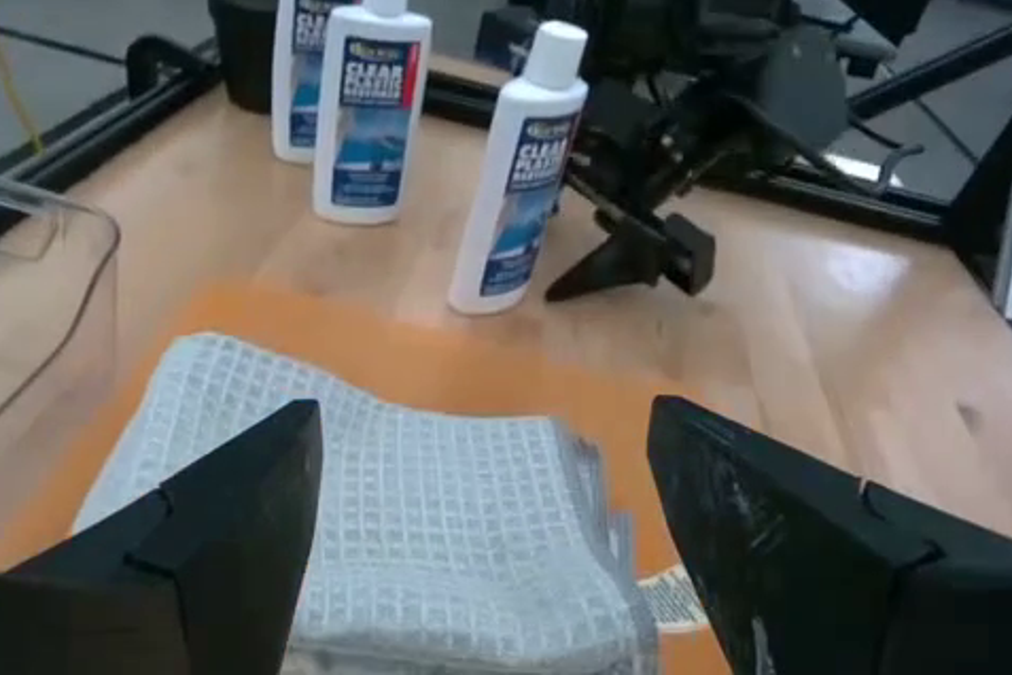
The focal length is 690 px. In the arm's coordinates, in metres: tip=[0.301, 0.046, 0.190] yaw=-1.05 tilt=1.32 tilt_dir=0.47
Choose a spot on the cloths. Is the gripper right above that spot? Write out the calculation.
Cloths: pixel (368, 485)
Where the gripper would land: below the picture
Error right in the picture ≈ -0.008 m
Error up in the picture ≈ 0.086 m
Picture right, in the arm's axes = (cos(yaw), sin(yaw)) = (cos(-1.05), sin(-1.05)) = (0.498, -0.867)
Picture up, in the arm's axes = (-sin(yaw), cos(yaw)) = (0.867, 0.498)
Move = error right × picture right + error up × picture up = -0.008 × (0.498, -0.867) + 0.086 × (0.867, 0.498) = (0.071, 0.050) m
Goal = tip + move = (0.301, 0.046) + (0.071, 0.050) = (0.372, 0.096) m
Distance to move = √(0.071² + 0.050²) = 0.087 m
Lined up (within 0.02 m)? 0.087 ≥ 0.02, so no
